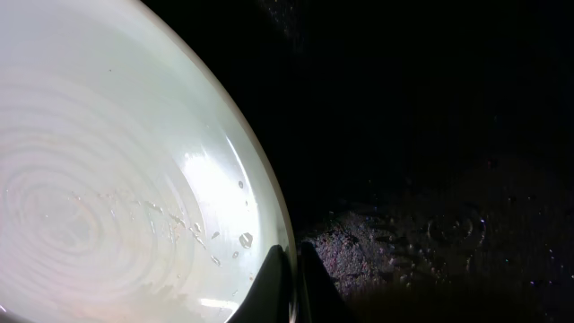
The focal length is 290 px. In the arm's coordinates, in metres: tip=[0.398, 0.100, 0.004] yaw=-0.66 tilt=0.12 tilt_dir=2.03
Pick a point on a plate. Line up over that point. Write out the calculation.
Plate: pixel (107, 179)
Going straight down, the gripper lands at: (288, 241)
Offset right in the picture ≈ -0.068 m
Offset up in the picture ≈ 0.021 m
Picture right, in the arm's axes = (cos(yaw), sin(yaw)) = (cos(-0.66), sin(-0.66)) = (0.790, -0.613)
Picture up, in the arm's axes = (-sin(yaw), cos(yaw)) = (0.613, 0.790)
Move = offset right · picture right + offset up · picture up = -0.068 · (0.790, -0.613) + 0.021 · (0.613, 0.790) = (-0.041, 0.058) m
New position = tip + move = (0.398, 0.100) + (-0.041, 0.058) = (0.357, 0.158) m
Distance to move = √((-0.041)² + 0.058²) = 0.071 m
Lined up already (within 0.02 m)? 0.071 ≥ 0.02, so no
